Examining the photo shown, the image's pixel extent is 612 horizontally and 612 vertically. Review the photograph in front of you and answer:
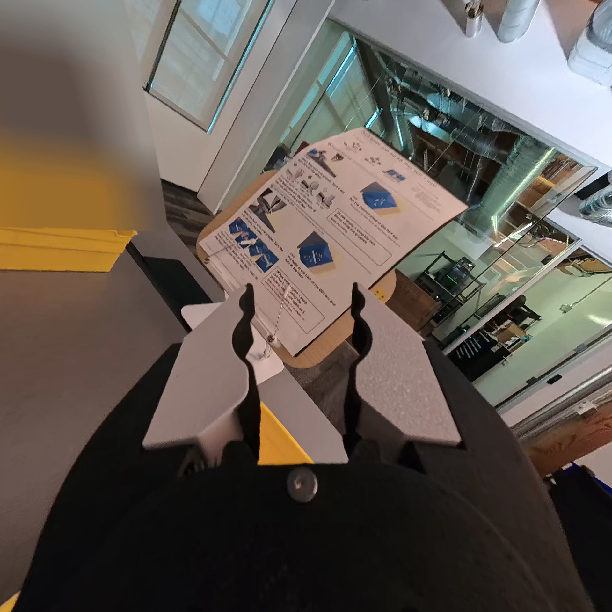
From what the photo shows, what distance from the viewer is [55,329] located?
1.158ft

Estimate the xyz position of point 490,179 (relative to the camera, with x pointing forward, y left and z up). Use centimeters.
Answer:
(434.7, -311.6, 213.4)

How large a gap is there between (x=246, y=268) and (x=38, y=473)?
1.134 ft

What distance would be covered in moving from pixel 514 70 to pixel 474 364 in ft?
12.57

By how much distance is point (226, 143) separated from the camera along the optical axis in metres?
3.19

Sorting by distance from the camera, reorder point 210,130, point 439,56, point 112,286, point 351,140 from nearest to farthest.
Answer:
point 112,286, point 351,140, point 439,56, point 210,130

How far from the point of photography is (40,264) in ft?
1.29

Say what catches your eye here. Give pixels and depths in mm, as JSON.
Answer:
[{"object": "wooden board", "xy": [321, 348], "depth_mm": 409}, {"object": "instruction sheet", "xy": [331, 231], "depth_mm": 437}, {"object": "grey table", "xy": [66, 347], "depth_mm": 345}]

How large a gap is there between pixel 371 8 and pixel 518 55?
1.43m

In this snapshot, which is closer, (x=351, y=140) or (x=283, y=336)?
(x=283, y=336)

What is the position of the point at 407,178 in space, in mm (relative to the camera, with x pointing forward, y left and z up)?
(483, -192, 239)

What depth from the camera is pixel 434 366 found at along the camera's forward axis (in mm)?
81

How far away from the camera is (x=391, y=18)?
7.763ft

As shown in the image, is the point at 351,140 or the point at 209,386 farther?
the point at 351,140

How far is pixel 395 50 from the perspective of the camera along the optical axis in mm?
2372

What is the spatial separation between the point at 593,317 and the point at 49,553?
489.8 centimetres

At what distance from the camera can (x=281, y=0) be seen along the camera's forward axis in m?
2.56

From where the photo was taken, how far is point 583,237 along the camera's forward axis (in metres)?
2.83
